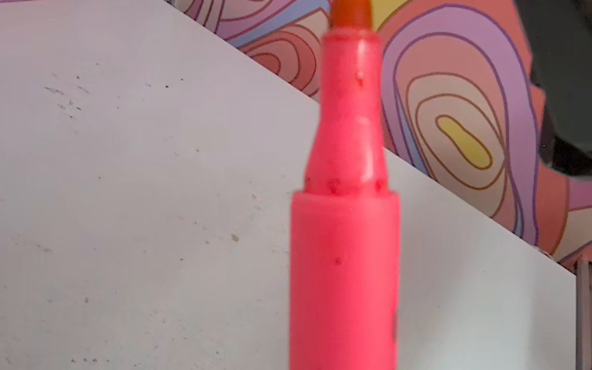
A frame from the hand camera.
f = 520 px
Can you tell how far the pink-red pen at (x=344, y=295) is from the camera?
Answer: 0.065 m.
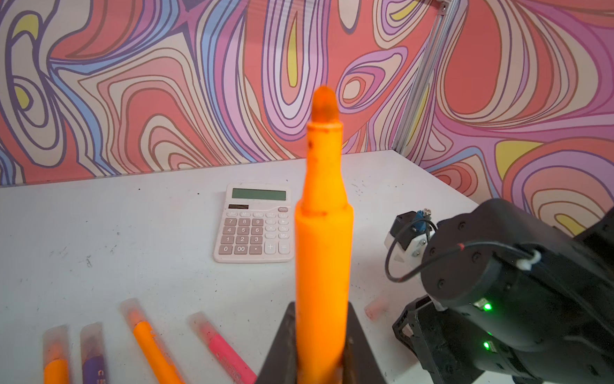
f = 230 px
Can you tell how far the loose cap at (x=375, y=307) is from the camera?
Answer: 0.328 m.
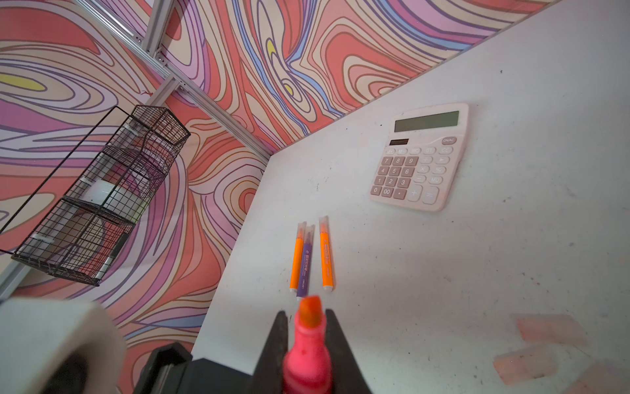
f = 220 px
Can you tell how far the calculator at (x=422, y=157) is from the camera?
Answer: 0.322 m.
